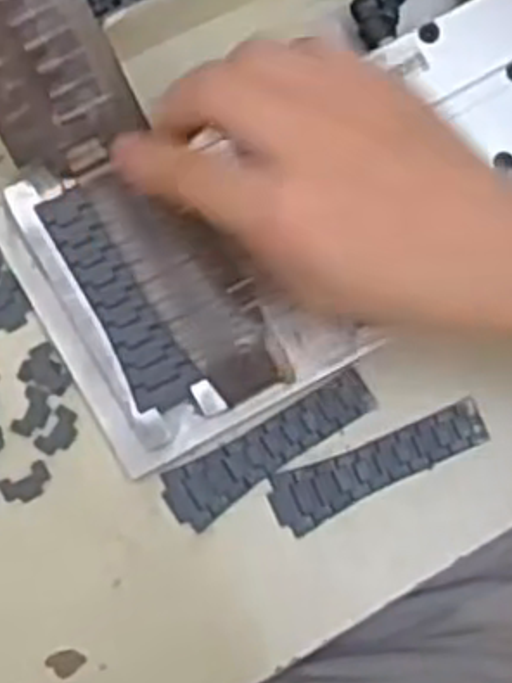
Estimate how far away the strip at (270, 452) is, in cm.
43.2
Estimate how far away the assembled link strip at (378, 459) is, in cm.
43.6
